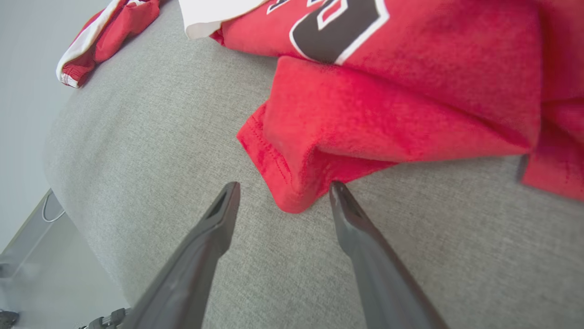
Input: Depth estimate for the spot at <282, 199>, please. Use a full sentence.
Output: Relative to the camera, the spot at <282, 199> sits at a depth of 111 mm.
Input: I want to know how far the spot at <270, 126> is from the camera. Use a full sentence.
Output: The z-distance from the camera to the spot at <270, 126> is 100 mm.
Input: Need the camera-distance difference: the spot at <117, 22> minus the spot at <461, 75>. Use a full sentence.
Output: From the viewpoint, the spot at <117, 22> is farther than the spot at <461, 75> by approximately 253 mm.
